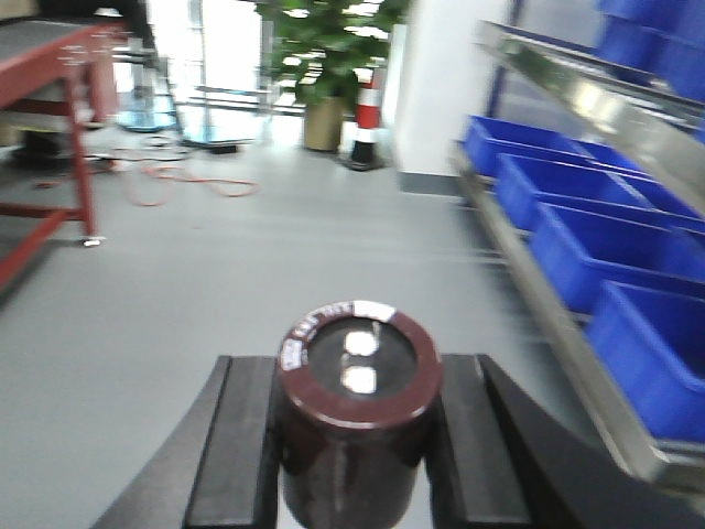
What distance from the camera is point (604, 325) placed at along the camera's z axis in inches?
51.35

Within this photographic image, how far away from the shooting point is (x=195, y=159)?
110.36 inches

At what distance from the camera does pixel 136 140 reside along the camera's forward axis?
2.903m

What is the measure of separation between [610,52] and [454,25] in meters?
0.634

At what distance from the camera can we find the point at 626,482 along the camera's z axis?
0.082 meters

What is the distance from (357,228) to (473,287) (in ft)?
1.883

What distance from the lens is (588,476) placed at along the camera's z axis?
0.079m

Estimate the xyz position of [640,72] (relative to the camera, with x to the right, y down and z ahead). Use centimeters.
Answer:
(101.1, -61.4, 193.6)

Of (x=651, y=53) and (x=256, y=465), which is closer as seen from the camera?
(x=256, y=465)

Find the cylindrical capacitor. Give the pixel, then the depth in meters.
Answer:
(359,368), 0.108 meters

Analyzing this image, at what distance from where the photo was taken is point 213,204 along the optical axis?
2.425m

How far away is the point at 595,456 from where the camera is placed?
0.330 feet

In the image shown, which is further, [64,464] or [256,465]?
[64,464]

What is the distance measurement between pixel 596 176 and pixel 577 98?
0.626 metres

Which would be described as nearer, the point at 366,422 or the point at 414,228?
the point at 366,422

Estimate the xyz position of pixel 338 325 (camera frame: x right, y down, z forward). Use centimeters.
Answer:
(-0.3, 1.7, 11.5)

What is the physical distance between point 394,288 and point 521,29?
3.866 ft

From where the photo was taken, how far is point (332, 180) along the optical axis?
2.781 meters
